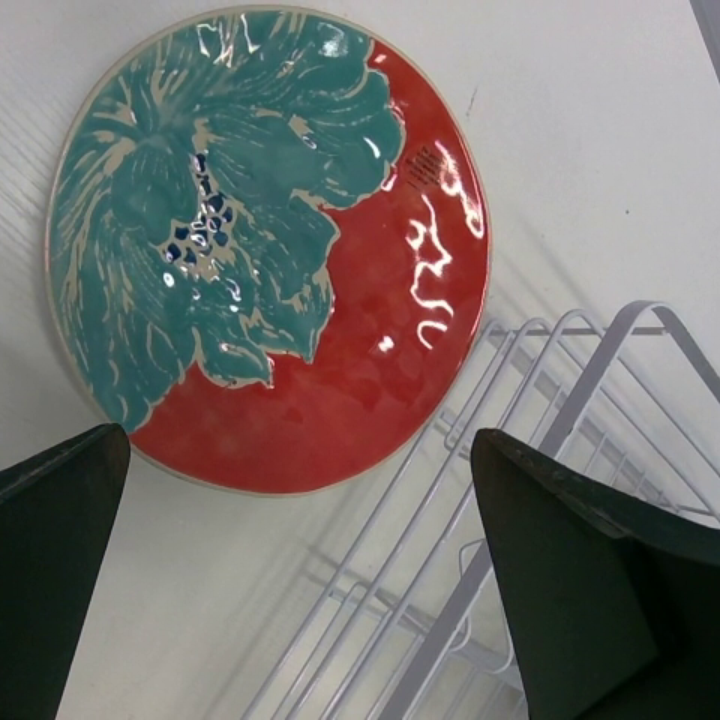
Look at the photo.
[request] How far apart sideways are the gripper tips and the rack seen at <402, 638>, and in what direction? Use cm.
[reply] 5.6 centimeters right
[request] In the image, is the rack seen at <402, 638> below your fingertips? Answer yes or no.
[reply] yes
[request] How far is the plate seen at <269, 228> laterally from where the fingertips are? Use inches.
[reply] 0.7 inches left
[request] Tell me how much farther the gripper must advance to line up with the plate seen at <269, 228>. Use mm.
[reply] about 138 millimeters
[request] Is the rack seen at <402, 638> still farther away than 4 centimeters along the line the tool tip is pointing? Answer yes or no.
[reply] no
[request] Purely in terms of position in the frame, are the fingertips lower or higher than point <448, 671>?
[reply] higher
